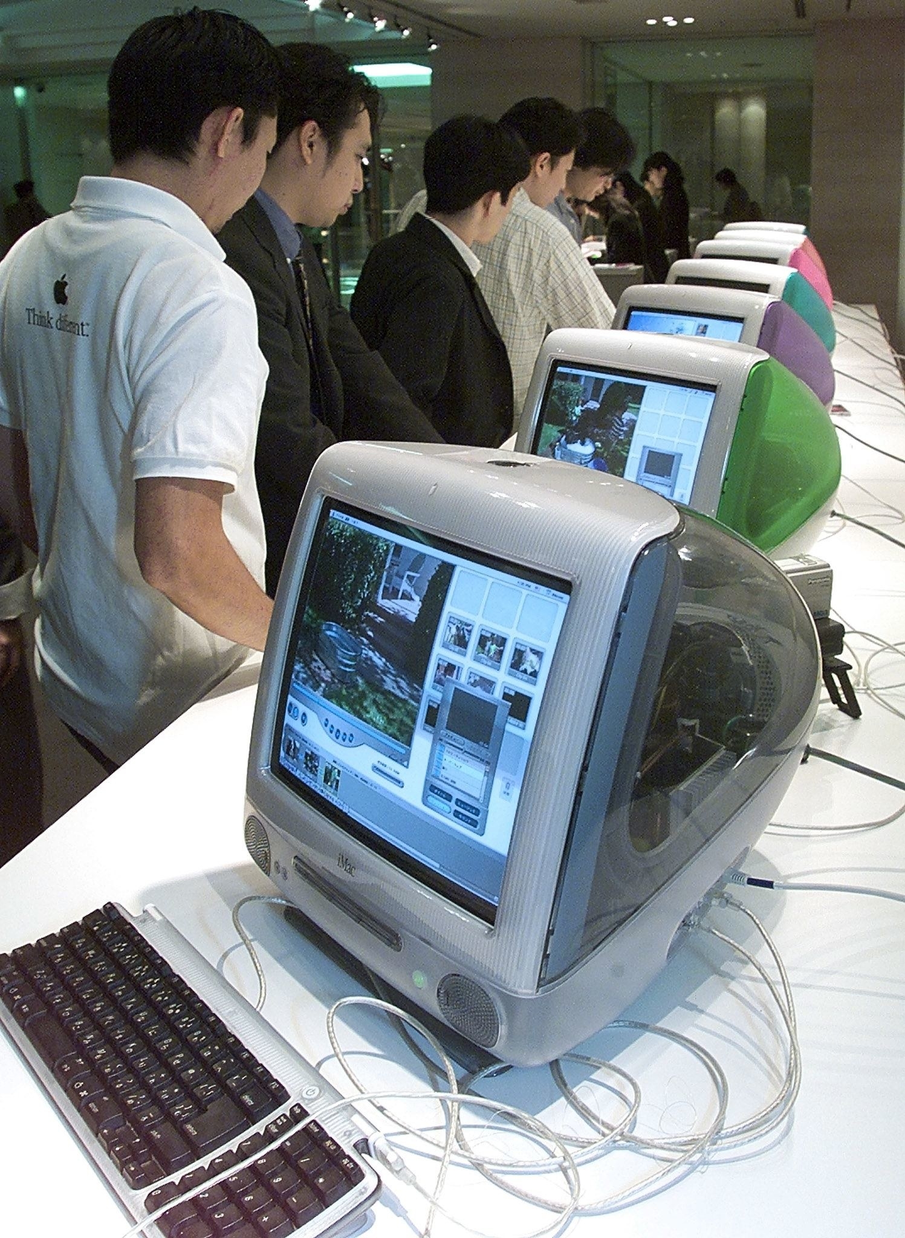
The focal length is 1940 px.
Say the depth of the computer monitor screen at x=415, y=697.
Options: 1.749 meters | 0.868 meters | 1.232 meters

1.232 meters

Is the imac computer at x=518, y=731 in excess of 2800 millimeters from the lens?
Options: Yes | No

No

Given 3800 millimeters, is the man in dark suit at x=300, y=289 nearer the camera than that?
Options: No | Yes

Yes

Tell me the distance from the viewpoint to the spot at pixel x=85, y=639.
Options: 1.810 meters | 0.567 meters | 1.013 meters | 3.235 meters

1.810 meters

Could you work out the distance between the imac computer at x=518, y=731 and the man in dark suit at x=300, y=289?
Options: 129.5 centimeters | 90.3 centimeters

129.5 centimeters

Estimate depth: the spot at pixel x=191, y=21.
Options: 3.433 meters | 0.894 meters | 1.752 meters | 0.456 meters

1.752 meters

